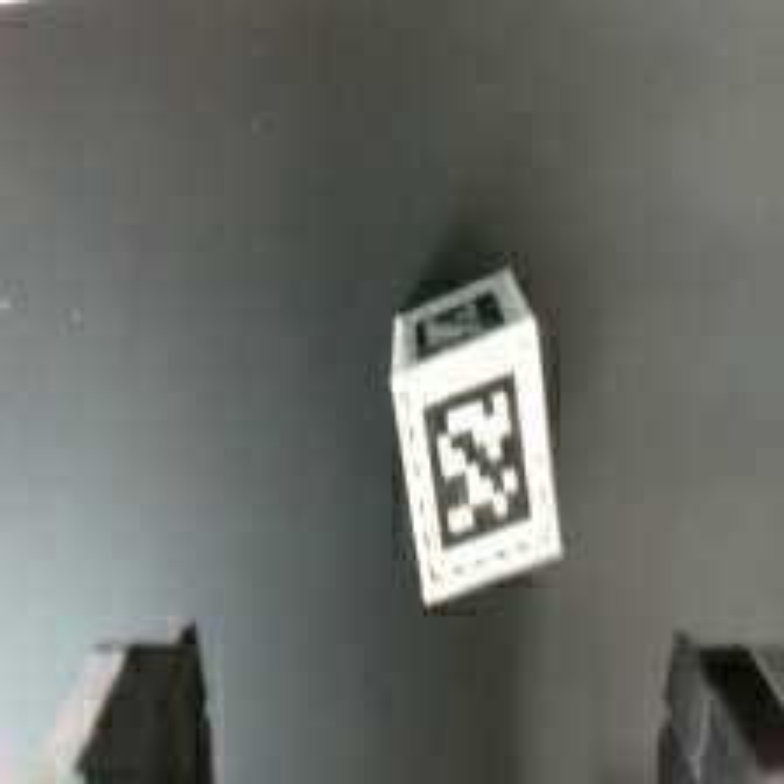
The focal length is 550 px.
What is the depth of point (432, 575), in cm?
12.2
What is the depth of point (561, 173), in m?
0.14
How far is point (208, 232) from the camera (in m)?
0.14
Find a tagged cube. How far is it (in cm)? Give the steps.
Pixel: (467, 362)
Endpoints: (400, 447), (549, 426)
Size in the image = √((549 − 400)² + (447 − 426)²) = 150 px
True size ≈ 3.1 cm
Distance from the camera = focal length × true size / size in the image = 550 × 3.1 / 150 = 11.4 cm
